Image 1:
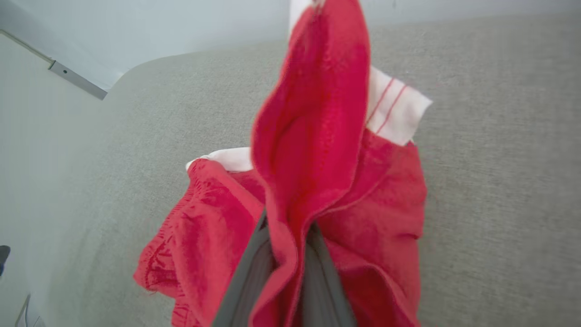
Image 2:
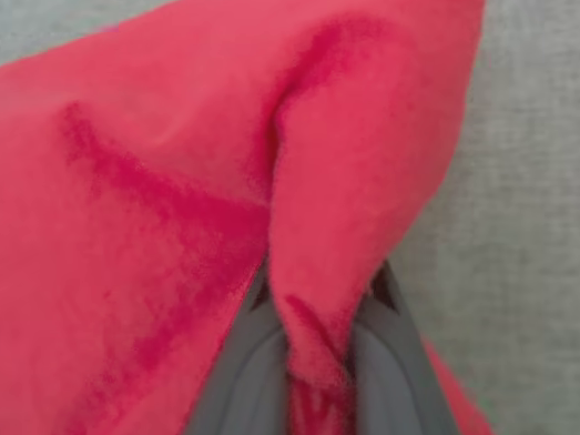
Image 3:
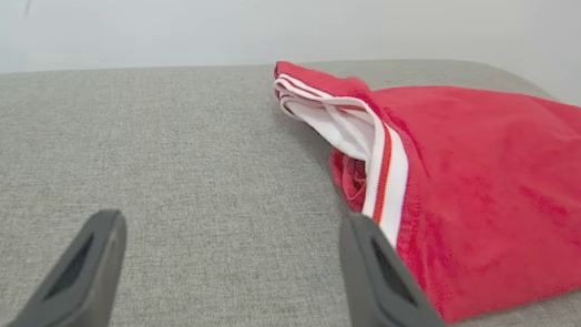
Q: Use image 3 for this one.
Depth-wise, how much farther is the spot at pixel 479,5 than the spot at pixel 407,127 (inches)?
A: about 15.6 inches
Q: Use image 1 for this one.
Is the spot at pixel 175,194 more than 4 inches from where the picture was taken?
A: yes
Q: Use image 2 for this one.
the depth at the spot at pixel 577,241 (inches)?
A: about 4.6 inches
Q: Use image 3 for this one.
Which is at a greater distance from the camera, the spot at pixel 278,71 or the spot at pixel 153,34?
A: the spot at pixel 153,34
